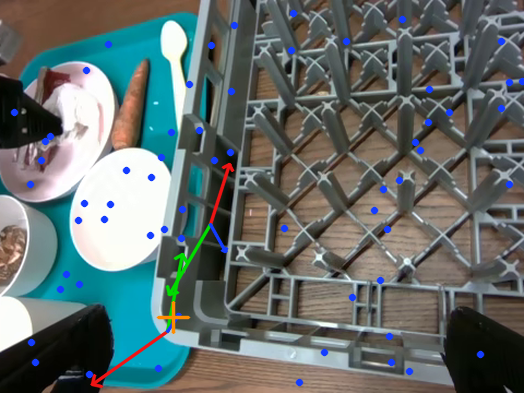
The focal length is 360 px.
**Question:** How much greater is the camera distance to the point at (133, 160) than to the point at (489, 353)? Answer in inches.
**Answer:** The point at (133, 160) is 11.2 in farther back.

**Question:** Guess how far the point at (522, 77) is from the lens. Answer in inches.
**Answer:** It's roughly 10.9 in from the lens.

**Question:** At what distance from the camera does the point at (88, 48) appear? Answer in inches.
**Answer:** Around 18.9 in.

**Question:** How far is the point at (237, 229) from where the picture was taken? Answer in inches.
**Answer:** Looks like 13.1 in.

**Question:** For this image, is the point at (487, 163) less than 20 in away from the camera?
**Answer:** yes

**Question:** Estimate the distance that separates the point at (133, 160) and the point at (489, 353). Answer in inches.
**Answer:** approx 13.5 in

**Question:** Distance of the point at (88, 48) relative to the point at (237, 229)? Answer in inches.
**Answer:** Around 13.5 in, point to point.

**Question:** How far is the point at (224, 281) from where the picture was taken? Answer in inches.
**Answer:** About 12.3 in from the camera.

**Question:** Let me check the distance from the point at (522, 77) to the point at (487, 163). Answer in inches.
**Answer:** Estimated: 3.1 in.

